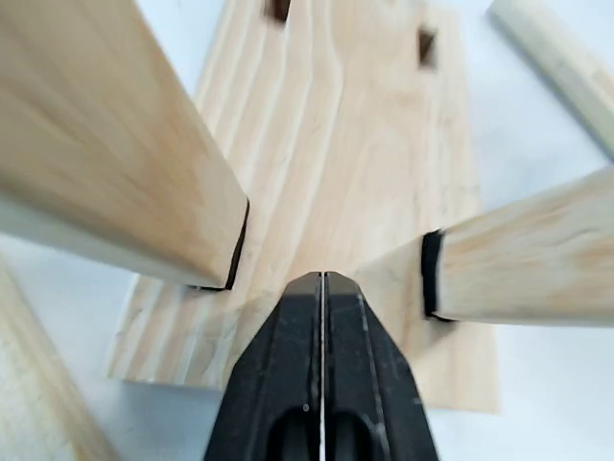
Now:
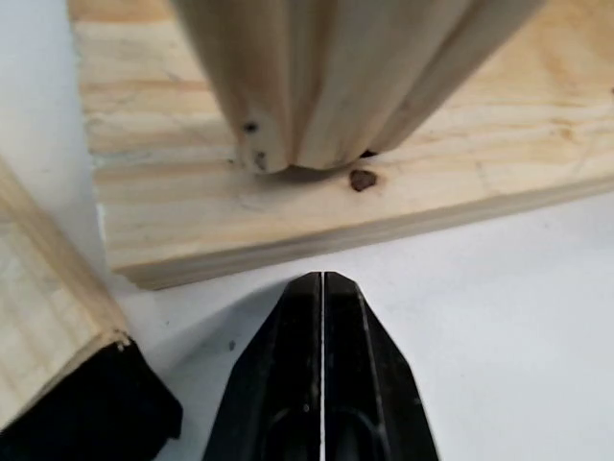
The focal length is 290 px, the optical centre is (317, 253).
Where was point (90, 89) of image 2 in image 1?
[142, 362]
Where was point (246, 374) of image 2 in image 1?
on the gripper
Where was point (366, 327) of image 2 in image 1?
on the gripper
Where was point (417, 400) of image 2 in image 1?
on the gripper
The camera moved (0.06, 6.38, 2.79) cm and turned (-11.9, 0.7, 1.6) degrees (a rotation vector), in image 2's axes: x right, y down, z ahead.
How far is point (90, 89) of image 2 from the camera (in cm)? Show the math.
Same point in image 1: (142, 362)
Lens distortion: small
Corrected for the turn = (142, 362) rotated by (11.9, -0.7, -1.6) degrees = (149, 302)
Disparity in y = 302 − 89 = 213 px
Pixels from centre = 302 − 253 = 49 px
Depth = (focal length × move down − pixels from centre × move ahead) ÷ disparity = (290 × 6.38 − 49 × 2.79) ÷ 213 = (1850.2 − 136.71) ÷ 213 = 1713.49 ÷ 213 = 8.0 cm
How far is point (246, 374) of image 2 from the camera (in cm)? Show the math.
Same point in image 1: it moves with the camera, so can't triangulate
Depth ≈ 6.0 cm
